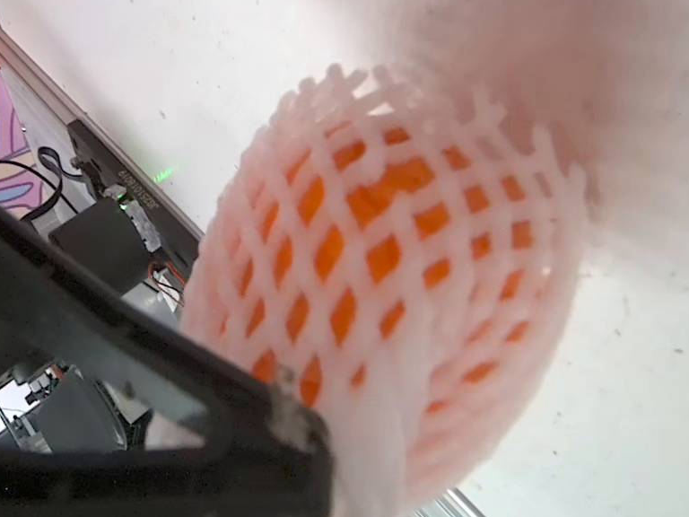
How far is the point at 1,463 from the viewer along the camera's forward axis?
79mm

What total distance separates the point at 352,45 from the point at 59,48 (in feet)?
0.98

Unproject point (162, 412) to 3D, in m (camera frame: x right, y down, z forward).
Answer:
(-0.028, 0.022, 0.093)

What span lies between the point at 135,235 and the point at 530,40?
1.007 ft

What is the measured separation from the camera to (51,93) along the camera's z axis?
1.492 feet

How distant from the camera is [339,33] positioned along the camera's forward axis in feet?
0.58

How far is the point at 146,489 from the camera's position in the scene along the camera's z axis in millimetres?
83

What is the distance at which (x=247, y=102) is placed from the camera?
233 millimetres

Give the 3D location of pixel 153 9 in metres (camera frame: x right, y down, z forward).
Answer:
(-0.084, -0.103, 0.246)

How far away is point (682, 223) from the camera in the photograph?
141 mm

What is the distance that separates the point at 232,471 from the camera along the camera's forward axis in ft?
0.27

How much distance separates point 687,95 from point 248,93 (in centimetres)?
14.7

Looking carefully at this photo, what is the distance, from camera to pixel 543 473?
0.759 feet

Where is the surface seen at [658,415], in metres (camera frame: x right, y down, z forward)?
(0.073, 0.034, 0.178)

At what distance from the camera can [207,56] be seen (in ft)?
0.77
